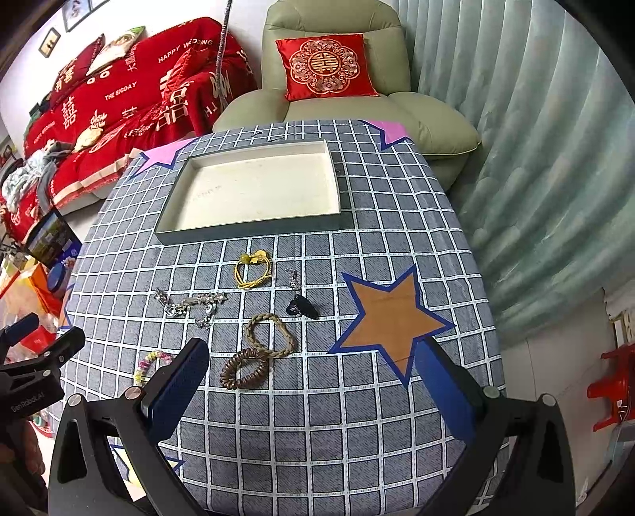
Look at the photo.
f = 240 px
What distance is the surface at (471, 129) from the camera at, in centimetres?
63.9 centimetres or so.
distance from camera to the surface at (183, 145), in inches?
Maybe 20.4 inches.
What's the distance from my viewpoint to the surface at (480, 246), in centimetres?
The depth is 78.3 centimetres.
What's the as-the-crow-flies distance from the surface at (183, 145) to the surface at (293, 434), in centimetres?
It comes to 66.7 centimetres.
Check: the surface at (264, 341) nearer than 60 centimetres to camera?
Yes.
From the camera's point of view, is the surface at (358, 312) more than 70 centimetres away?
No.
